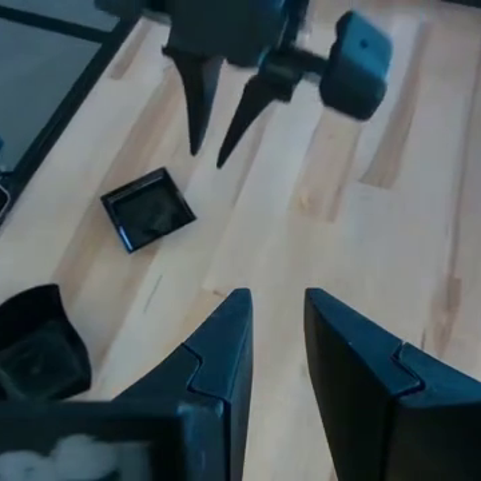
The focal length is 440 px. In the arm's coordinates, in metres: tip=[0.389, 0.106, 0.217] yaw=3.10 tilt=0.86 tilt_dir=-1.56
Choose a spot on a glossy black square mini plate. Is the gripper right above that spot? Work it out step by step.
Glossy black square mini plate: pixel (148, 211)
Going straight down, the gripper lands at: (279, 416)
Offset right in the image ≈ -0.107 m
Offset up in the image ≈ 0.160 m
Image right, in the arm's axes = (cos(yaw), sin(yaw)) = (cos(3.10), sin(3.10)) = (-0.999, 0.042)
Image up, in the arm's axes = (-sin(yaw), cos(yaw)) = (-0.042, -0.999)
Move = offset right × image right + offset up × image up = -0.107 × (-0.999, 0.042) + 0.160 × (-0.042, -0.999) = (0.100, -0.164) m
Target = tip + move = (0.389, 0.106) + (0.100, -0.164) = (0.489, -0.058) m
Length of the move = √(0.100² + (-0.164)²) = 0.192 m
Lined up (within 0.02 m)? 0.192 ≥ 0.02, so no
